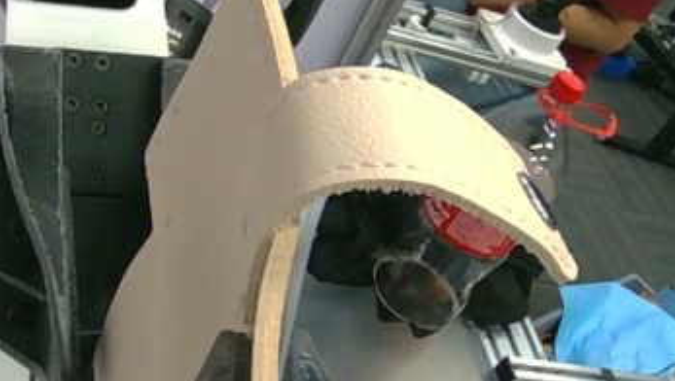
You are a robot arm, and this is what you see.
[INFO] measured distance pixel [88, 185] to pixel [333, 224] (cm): 67.2
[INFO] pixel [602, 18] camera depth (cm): 148.0
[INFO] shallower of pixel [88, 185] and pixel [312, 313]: pixel [88, 185]
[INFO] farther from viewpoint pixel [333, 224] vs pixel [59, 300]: pixel [333, 224]
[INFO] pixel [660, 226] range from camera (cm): 317.5
